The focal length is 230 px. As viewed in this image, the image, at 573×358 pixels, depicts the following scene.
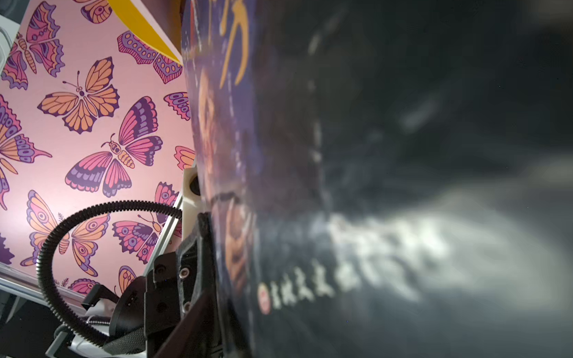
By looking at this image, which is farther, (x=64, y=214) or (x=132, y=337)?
(x=64, y=214)

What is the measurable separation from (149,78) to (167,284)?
2.043 ft

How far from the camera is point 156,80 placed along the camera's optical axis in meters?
0.607

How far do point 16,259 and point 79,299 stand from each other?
0.200 m

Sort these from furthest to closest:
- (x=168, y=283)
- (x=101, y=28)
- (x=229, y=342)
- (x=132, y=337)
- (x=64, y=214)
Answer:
(x=64, y=214) > (x=101, y=28) > (x=132, y=337) > (x=168, y=283) > (x=229, y=342)

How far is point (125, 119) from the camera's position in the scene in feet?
1.994

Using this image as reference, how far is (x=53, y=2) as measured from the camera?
0.537 metres

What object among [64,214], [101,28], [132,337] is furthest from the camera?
[64,214]

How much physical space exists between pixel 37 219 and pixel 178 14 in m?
0.781

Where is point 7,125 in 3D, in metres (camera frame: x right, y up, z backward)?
(-0.746, 0.133, -0.557)

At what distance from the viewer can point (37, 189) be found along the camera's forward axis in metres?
0.591

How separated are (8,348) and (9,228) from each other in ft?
1.045

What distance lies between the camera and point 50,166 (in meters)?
0.590

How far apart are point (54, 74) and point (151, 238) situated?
19.22 inches

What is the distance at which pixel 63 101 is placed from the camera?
574 millimetres

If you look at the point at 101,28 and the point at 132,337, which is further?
the point at 101,28

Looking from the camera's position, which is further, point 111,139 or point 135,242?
point 135,242

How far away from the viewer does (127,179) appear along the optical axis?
0.630m

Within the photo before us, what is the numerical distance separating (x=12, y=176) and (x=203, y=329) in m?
0.883

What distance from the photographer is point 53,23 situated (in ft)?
1.784

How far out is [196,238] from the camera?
13.7 centimetres

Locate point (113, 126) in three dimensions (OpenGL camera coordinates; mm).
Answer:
(-481, 138, -605)

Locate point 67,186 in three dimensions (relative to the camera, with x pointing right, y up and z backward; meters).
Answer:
(-0.614, -0.019, -0.604)
